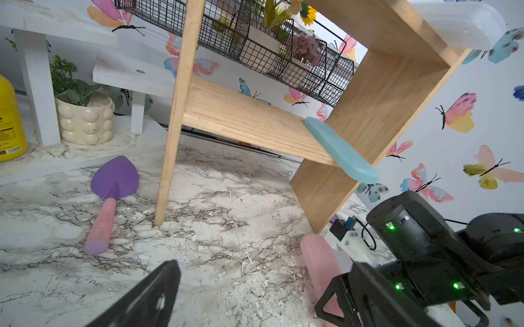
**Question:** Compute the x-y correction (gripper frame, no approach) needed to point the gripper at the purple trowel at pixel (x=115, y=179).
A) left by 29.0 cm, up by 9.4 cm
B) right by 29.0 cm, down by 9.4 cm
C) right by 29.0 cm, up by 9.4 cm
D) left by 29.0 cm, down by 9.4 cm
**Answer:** D

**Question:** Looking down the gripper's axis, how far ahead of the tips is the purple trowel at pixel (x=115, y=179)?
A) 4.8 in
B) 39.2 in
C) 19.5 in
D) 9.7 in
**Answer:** D

